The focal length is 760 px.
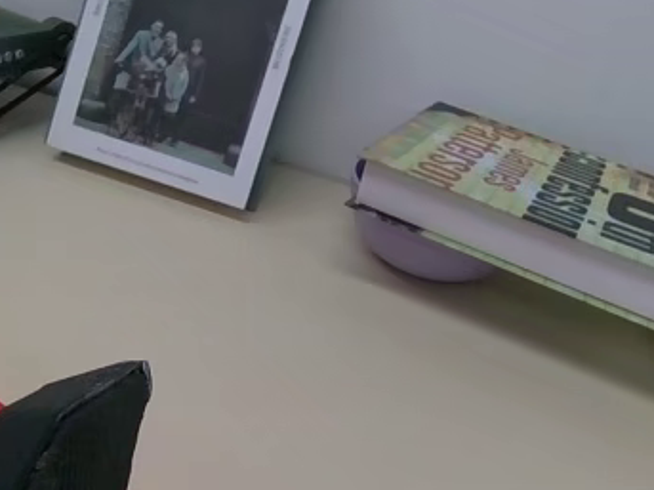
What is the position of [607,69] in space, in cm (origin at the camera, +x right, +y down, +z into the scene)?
(21.1, -13.1, 57.7)

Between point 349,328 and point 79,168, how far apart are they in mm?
257

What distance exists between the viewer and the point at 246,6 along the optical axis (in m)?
0.56

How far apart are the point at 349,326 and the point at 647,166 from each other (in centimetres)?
29.2

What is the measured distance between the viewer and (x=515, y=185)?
0.49 m

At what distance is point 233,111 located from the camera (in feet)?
1.83

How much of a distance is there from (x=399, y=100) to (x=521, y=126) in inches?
3.95

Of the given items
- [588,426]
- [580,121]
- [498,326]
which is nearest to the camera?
[588,426]

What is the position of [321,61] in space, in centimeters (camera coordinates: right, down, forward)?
(-0.5, -14.9, 63.5)

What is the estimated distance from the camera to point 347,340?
1.476 feet

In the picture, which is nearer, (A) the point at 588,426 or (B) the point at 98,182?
(A) the point at 588,426

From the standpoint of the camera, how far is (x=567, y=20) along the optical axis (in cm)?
57.2

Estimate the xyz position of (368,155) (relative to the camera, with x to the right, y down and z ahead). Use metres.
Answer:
(0.026, -0.055, 0.475)

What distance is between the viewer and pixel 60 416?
76 mm

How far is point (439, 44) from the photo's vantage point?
0.60 m

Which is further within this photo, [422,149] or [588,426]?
[422,149]

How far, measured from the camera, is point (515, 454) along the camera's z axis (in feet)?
1.28

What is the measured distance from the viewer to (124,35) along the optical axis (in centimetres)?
57.2

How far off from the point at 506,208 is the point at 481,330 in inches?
3.46

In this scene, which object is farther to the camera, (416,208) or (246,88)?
(246,88)

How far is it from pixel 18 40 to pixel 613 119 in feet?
1.52

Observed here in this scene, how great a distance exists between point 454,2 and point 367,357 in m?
0.30

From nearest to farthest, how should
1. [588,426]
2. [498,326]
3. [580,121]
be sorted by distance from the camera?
[588,426] → [498,326] → [580,121]
